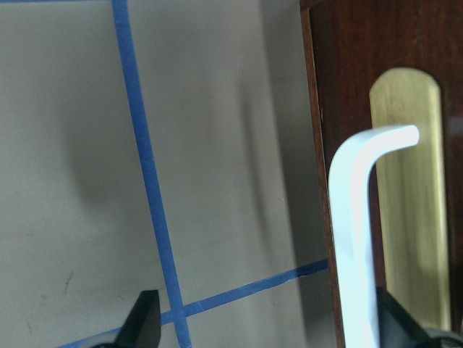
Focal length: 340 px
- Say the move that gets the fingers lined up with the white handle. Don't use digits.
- right: four centimetres; up: seven centimetres
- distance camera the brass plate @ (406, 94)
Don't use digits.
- fifteen centimetres
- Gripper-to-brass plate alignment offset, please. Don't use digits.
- right: seven centimetres; up: nine centimetres
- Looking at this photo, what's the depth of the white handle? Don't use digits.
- thirteen centimetres
